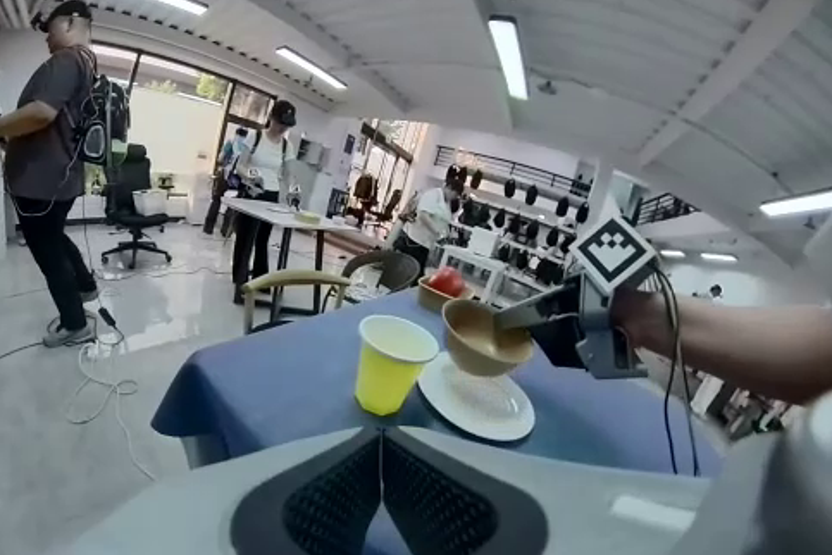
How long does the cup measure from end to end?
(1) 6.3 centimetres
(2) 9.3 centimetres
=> (2) 9.3 centimetres
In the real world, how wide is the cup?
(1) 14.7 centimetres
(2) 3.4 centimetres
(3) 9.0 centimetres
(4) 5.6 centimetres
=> (4) 5.6 centimetres
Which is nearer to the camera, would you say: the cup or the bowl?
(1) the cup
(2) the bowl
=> (1) the cup
